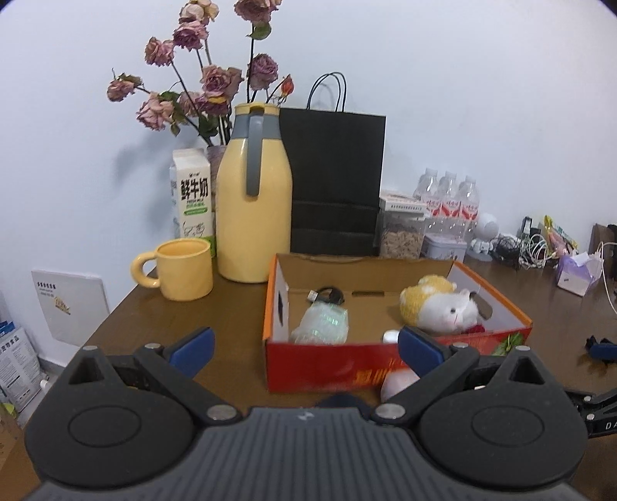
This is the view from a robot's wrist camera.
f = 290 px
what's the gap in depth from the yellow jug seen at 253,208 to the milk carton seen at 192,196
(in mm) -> 75 mm
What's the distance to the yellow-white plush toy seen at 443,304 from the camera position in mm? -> 337 mm
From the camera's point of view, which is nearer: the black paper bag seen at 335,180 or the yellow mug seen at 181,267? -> the yellow mug
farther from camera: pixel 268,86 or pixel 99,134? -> pixel 99,134
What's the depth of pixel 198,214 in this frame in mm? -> 550 mm
